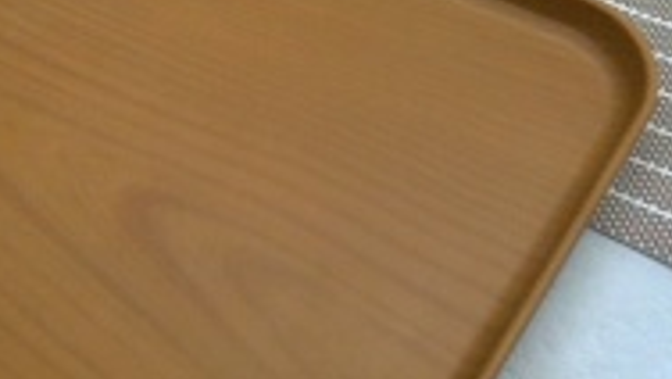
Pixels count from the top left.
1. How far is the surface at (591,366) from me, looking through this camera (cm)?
Maybe 19.2 cm.
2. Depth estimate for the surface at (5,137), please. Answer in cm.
Roughly 23.8 cm.
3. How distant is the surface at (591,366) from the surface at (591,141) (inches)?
Close to 2.5 in.
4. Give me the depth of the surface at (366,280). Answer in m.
0.204 m, roughly.
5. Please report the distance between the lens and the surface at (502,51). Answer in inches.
Depth: 9.4 in.
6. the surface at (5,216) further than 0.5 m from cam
no
